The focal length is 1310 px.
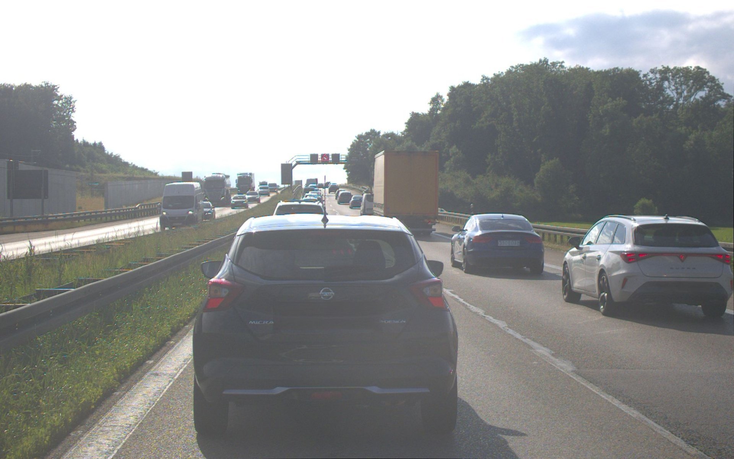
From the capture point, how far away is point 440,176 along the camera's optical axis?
200ft

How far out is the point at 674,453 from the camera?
8239mm

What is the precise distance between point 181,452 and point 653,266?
429 inches

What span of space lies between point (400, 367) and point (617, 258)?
11.1 m

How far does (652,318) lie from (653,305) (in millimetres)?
583

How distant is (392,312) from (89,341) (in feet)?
15.9

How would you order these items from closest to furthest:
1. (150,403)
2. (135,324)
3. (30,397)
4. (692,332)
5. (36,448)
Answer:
1. (36,448)
2. (30,397)
3. (150,403)
4. (135,324)
5. (692,332)

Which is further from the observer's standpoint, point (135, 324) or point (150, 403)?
point (135, 324)

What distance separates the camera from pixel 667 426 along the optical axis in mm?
9153

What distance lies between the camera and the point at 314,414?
9.62 meters

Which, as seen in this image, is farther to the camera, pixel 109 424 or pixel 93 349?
pixel 93 349

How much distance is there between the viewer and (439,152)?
60.7 metres

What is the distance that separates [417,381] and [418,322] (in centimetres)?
39

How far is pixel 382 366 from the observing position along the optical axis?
321 inches

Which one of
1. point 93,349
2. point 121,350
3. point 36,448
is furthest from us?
point 121,350

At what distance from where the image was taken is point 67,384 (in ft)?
30.8

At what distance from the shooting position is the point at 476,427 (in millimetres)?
9073

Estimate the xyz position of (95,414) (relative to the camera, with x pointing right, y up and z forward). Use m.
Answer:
(-1.96, -1.37, 9.55)

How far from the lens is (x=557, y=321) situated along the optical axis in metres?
17.9

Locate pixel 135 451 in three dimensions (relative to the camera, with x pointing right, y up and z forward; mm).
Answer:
(-1429, -1400, 8151)

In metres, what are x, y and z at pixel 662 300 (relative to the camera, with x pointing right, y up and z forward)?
(4.03, -1.01, 17.71)

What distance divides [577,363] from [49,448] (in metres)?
6.40

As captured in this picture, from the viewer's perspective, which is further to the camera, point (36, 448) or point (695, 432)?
point (695, 432)
